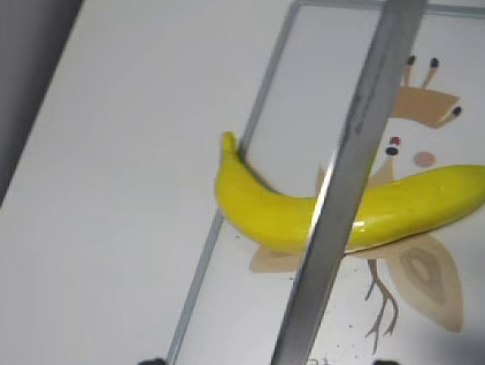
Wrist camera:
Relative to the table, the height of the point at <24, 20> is 2.8 centimetres.
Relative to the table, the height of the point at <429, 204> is 3.6 centimetres.
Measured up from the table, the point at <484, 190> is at 2.0 centimetres.
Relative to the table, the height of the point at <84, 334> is 0.0 centimetres.
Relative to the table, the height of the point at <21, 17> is 3.2 centimetres.
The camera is 35.4 centimetres above the table.
